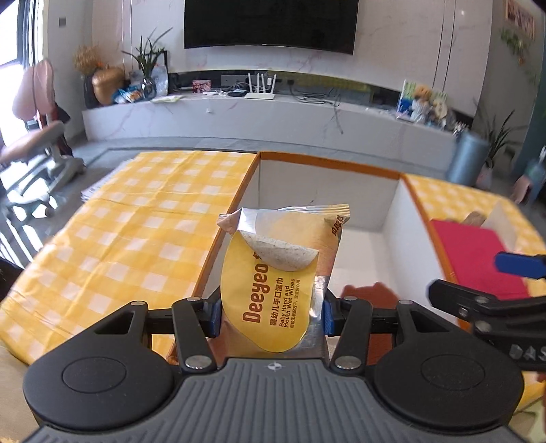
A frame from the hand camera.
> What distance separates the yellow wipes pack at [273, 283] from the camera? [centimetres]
11.7 centimetres
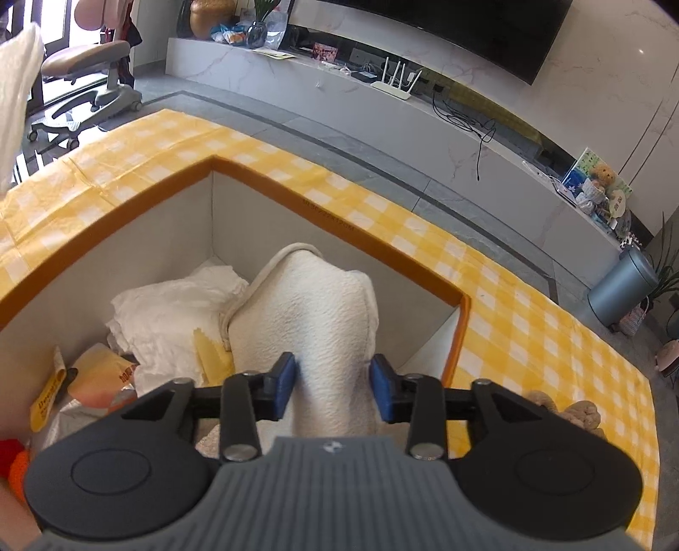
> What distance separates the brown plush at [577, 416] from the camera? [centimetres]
24.1 centimetres
